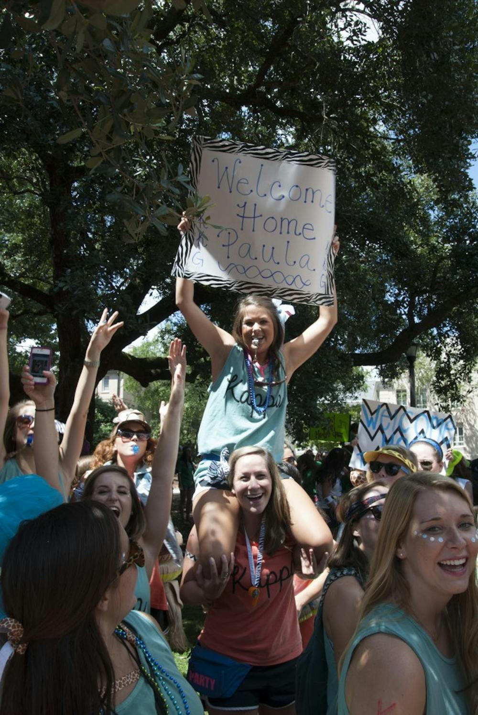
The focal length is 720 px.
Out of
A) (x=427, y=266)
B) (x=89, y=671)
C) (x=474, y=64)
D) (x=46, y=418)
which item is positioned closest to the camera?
(x=89, y=671)

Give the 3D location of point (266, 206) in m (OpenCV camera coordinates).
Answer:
(0.15, -0.83, 3.97)

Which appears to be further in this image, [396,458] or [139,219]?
[396,458]

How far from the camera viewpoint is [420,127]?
8766 millimetres

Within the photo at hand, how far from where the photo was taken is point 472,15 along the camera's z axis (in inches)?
334

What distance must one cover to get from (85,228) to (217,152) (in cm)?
492

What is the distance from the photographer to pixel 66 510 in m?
1.87

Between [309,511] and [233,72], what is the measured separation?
8354mm

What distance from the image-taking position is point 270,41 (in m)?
10.0

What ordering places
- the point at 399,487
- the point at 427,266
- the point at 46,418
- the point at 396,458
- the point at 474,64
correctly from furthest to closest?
the point at 427,266
the point at 474,64
the point at 396,458
the point at 46,418
the point at 399,487

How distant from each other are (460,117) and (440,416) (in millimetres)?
4250

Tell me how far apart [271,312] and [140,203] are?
0.86 meters

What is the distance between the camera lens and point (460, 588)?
201 centimetres

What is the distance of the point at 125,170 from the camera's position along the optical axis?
10.8ft

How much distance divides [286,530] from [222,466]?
1.35 ft

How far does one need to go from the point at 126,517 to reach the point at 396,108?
7.86 metres

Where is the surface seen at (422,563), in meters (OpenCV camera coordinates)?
(0.53, 0.59, 2.06)

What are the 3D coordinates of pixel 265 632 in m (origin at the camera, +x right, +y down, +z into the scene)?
(0.12, 1.22, 3.18)

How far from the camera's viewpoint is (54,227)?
955 centimetres

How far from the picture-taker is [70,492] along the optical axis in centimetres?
397

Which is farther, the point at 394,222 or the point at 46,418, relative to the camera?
the point at 394,222

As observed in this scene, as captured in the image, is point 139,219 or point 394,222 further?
point 394,222

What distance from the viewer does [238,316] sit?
3.68 metres
